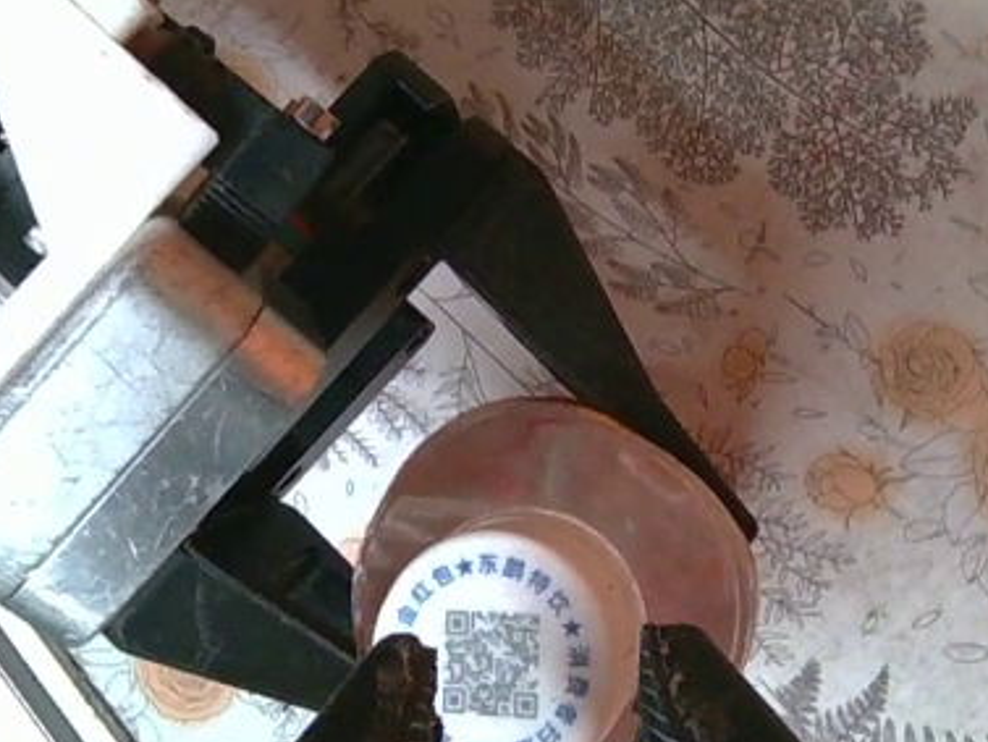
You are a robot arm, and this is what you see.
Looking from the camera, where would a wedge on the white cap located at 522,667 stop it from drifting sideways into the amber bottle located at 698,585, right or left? right
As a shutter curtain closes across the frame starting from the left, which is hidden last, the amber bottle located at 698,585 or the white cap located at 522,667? the amber bottle
